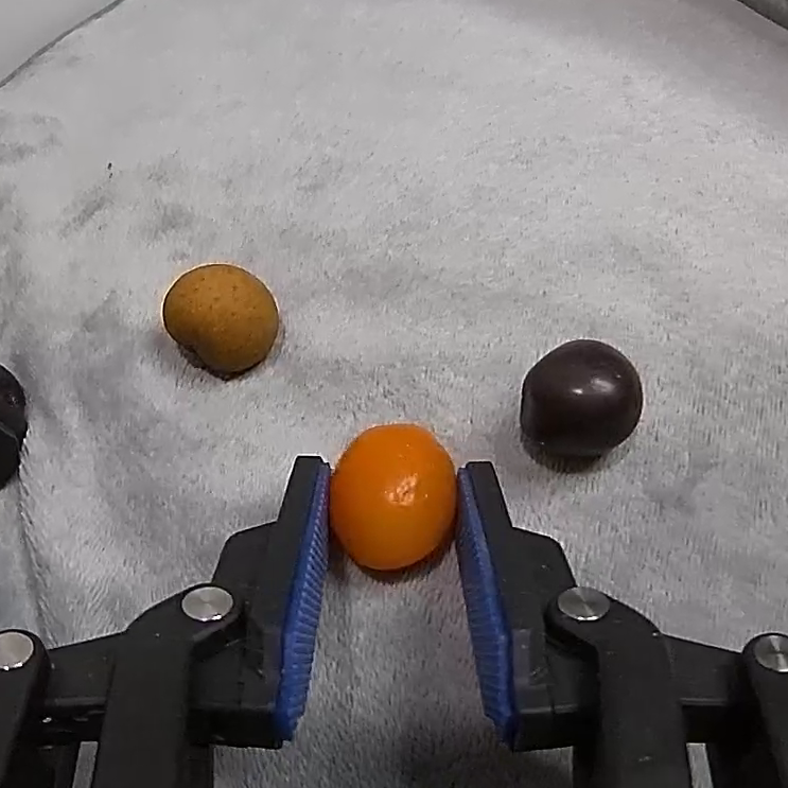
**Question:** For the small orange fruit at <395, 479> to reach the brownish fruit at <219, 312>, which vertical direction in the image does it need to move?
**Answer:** up

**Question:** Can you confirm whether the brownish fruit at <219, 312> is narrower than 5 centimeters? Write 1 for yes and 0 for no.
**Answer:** 1

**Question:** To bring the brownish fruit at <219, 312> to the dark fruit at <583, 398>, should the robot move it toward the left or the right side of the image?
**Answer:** right

